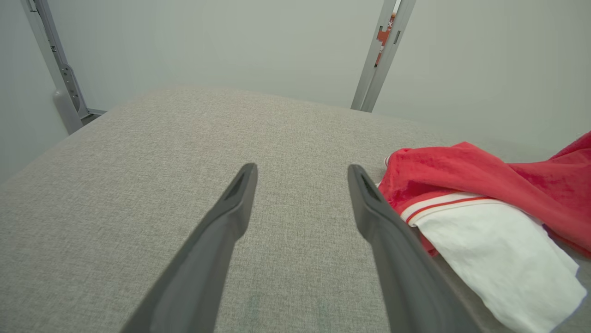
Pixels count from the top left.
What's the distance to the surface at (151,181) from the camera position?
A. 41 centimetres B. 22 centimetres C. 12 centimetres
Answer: B
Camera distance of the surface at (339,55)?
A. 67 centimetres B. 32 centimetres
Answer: A
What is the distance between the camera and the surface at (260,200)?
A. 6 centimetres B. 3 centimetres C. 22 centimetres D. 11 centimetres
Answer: C
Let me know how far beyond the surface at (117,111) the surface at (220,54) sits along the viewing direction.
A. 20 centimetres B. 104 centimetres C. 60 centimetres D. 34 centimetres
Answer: D
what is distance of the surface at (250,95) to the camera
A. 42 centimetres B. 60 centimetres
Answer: A
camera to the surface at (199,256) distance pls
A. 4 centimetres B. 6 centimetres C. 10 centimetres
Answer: B
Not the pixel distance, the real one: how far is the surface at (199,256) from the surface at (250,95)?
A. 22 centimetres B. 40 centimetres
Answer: B
